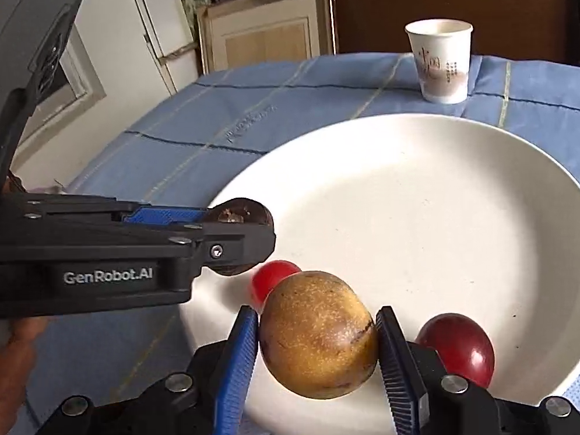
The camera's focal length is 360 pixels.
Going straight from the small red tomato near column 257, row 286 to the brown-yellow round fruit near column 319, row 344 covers 9.3 cm.
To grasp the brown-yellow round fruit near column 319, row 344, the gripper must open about 3.8 cm.
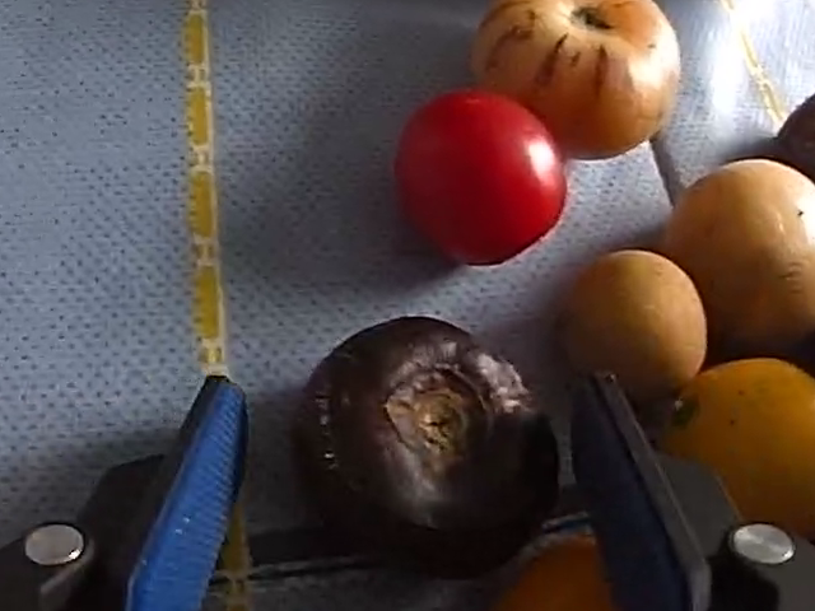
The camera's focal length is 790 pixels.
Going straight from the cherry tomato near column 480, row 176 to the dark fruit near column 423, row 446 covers 4.8 cm.
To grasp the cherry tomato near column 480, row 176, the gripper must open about 3.2 cm.
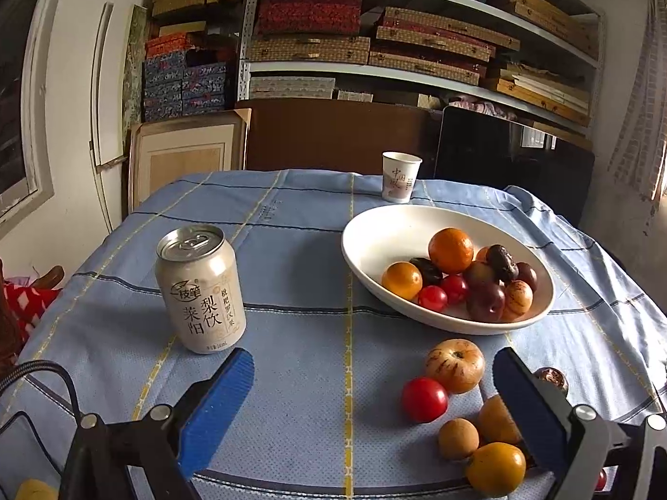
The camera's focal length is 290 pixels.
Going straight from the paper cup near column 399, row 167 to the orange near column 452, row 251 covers 27.0 cm.
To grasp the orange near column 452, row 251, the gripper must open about 4.6 cm.
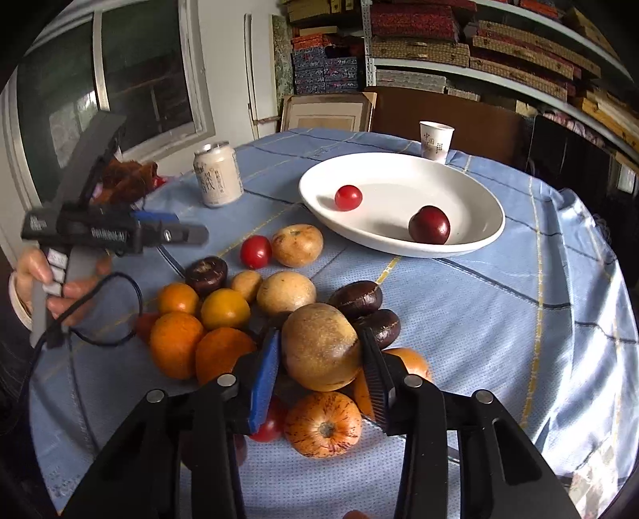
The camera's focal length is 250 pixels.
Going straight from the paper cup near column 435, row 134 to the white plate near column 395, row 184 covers 17.8 cm.
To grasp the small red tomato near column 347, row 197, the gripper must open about 3.1 cm.
